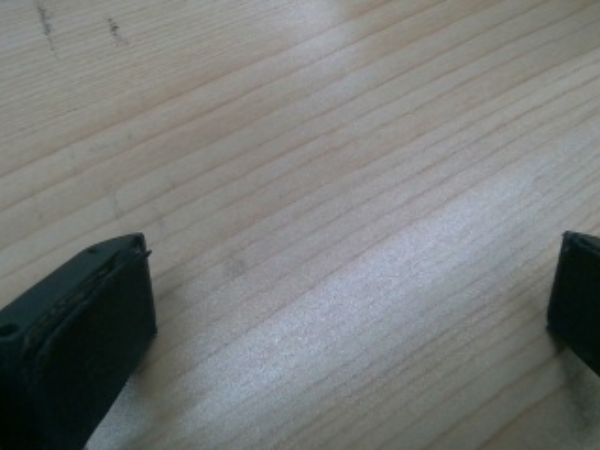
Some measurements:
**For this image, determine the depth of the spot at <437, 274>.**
0.100 meters, roughly.

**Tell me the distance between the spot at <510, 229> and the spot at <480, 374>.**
~0.039 meters

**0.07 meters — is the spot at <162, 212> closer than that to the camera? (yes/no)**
no

